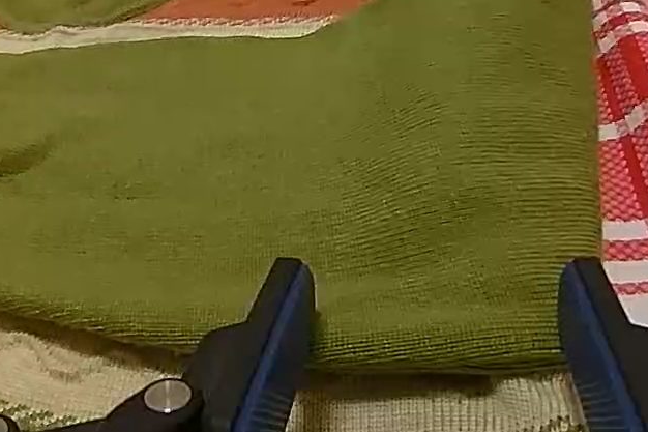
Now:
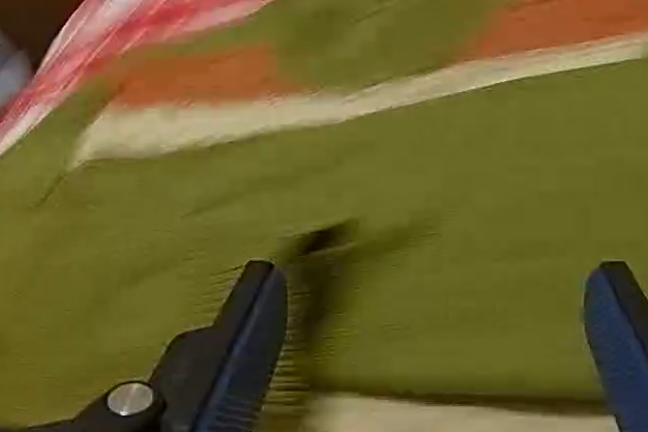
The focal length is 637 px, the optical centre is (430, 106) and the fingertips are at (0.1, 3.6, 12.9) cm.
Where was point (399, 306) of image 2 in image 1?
[4, 227]
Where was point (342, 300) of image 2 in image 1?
out of view
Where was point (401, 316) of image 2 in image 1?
[3, 237]
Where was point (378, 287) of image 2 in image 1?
out of view
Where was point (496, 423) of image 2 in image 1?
[50, 357]
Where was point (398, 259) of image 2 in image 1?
[20, 183]
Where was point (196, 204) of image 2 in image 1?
out of view
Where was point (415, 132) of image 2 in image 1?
[79, 71]
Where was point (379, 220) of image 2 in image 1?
[18, 145]
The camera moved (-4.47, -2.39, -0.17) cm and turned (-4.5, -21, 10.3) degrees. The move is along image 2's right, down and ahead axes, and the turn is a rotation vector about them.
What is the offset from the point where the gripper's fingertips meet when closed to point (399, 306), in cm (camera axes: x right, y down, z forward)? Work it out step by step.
In image 1: (4, 227)
Lens distortion: too large to triangulate
Depth ~ 17.9 cm
Right of the camera ~ -0.9 cm
Down from the camera ~ 5.8 cm
From the fingertips = (right, down, depth) - fingertips = (-0.9, 5.8, 17.9) - (0.1, 3.6, 12.9) = (-1.0, 2.2, 5.0) cm
Is that point where the fingertips would close? no
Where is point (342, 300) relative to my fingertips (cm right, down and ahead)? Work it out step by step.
In image 1: out of view, so can't triangulate
Depth ~ 19.0 cm
Right of the camera ~ -2.7 cm
Down from the camera ~ 6.0 cm
From the fingertips = (right, down, depth) - fingertips = (-2.7, 6.0, 19.0) - (0.1, 3.6, 12.9) = (-2.8, 2.4, 6.1) cm
Is that point where the fingertips would close? no
